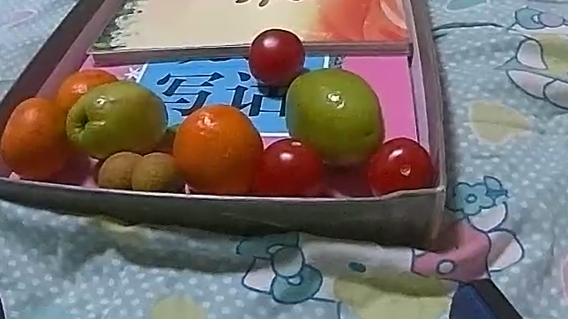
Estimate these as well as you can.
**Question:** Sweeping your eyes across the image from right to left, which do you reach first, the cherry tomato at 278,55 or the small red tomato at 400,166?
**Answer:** The small red tomato.

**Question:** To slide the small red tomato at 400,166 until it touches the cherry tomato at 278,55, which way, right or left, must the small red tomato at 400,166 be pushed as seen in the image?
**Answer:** Left.

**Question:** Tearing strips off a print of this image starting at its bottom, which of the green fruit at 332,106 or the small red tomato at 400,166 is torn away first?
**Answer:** The small red tomato.

